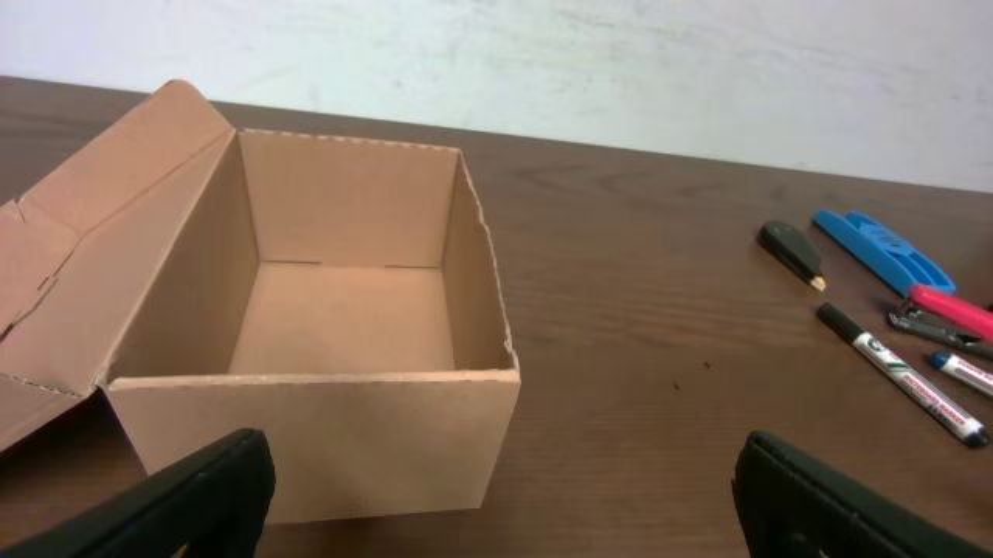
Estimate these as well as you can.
**Which direction, left or right, aligns the end effector with the black-capped marker located at (933, 400)?**
right

**Project the fingertip-to-black-capped marker located at (933, 400) vector onto the approach axis: how long is it? Give it in inches. No need to be exact. Digits only.**
8

